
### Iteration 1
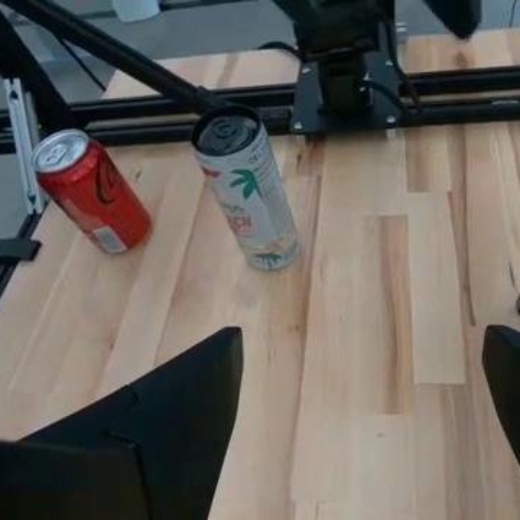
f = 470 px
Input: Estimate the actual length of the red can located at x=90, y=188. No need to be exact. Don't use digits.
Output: Thirteen centimetres.
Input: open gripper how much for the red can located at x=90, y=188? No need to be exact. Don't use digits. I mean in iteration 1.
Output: Six centimetres.

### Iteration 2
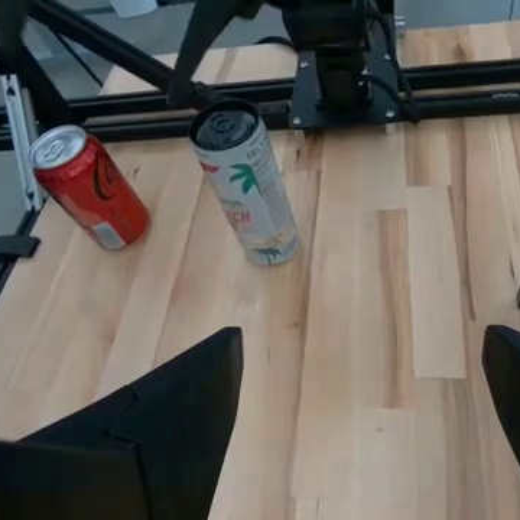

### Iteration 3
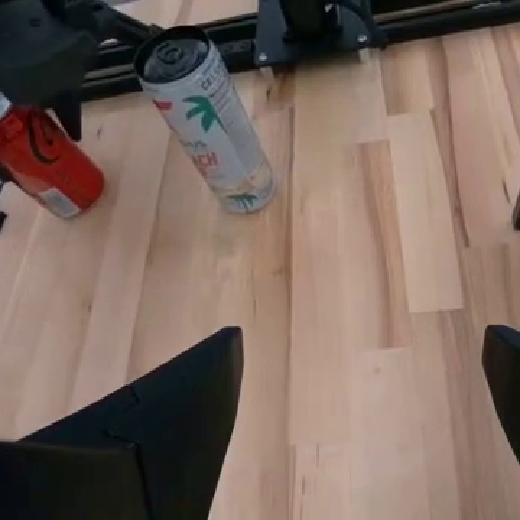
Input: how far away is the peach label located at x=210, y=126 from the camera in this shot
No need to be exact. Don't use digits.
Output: Thirty-four centimetres.
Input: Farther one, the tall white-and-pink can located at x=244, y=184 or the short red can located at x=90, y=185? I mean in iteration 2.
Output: The short red can.
